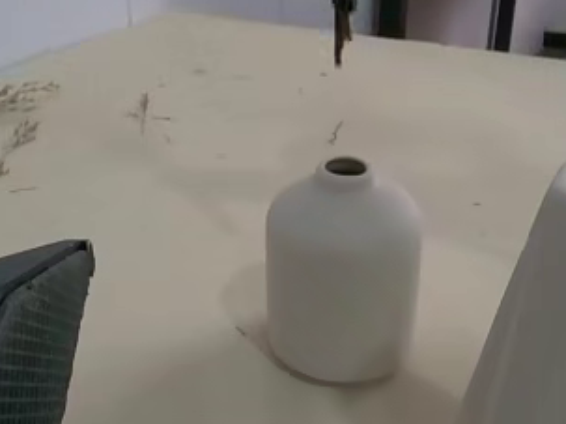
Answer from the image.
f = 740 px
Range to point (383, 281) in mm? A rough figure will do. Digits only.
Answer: 312
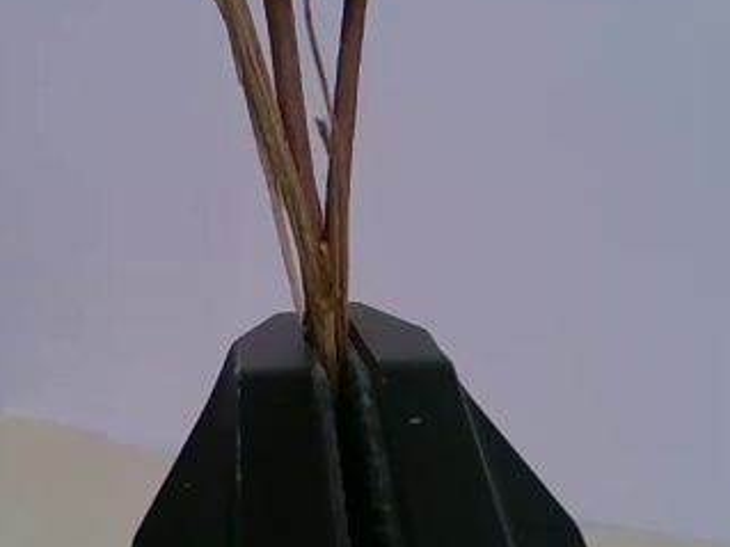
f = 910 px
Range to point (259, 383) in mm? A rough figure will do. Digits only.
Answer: 75
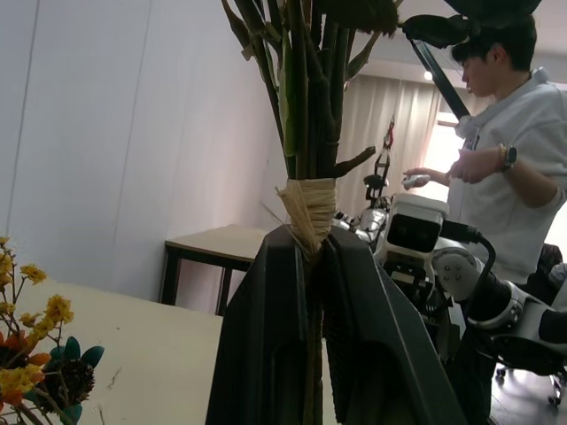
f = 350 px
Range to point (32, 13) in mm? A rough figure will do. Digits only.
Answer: 710
